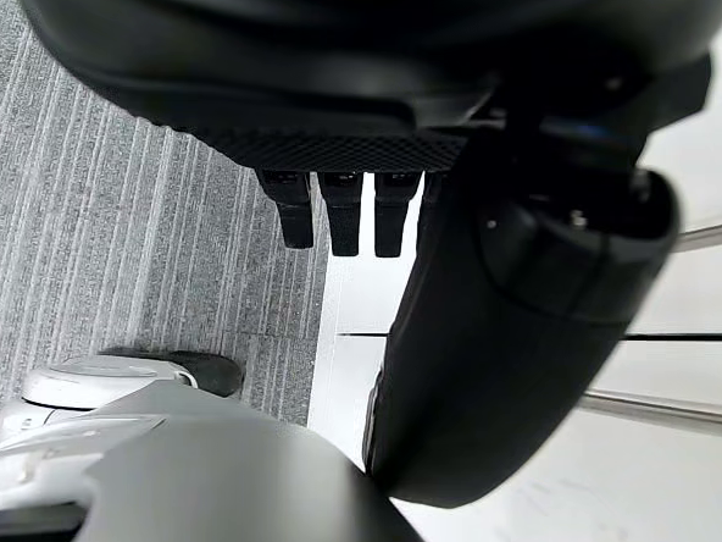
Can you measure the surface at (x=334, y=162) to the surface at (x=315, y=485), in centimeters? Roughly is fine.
~7 cm

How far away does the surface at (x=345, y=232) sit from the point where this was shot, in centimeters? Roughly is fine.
~17 cm

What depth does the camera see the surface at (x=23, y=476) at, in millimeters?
~83 mm

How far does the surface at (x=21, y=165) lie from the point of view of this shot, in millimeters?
~499 mm

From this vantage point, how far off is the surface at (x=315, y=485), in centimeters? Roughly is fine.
~7 cm

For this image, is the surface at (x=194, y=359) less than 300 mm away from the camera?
No

